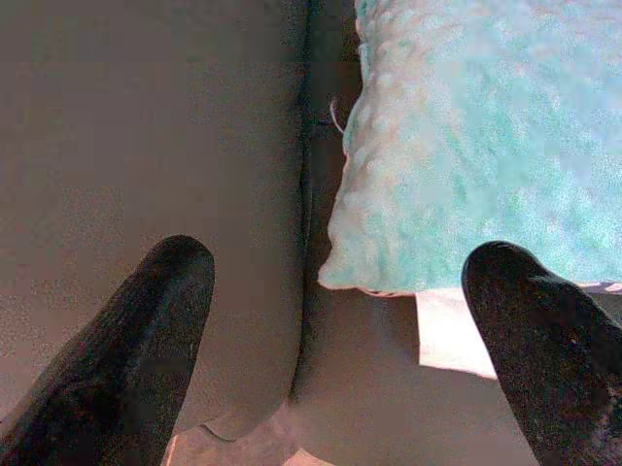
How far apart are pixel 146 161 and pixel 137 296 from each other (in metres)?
0.106

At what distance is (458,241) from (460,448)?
132 mm

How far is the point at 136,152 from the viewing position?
6.39 inches

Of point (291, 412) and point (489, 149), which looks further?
point (291, 412)

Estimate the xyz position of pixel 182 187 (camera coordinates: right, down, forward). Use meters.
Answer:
(-0.055, -0.020, 0.167)

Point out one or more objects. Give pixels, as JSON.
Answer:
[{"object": "white tag", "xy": [452, 336]}]

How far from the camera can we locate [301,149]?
24.4cm

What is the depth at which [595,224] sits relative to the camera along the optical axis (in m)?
0.174

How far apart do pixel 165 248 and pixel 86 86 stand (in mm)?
113

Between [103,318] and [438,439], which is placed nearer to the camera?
[103,318]

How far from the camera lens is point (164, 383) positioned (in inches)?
2.85

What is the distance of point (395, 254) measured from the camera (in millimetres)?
184

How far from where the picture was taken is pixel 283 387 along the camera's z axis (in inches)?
8.80

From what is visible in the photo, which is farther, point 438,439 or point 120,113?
point 438,439

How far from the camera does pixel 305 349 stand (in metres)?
0.233

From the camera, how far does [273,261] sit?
20.4 cm

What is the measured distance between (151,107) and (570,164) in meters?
0.184

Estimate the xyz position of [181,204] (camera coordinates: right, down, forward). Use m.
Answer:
(-0.055, -0.013, 0.165)
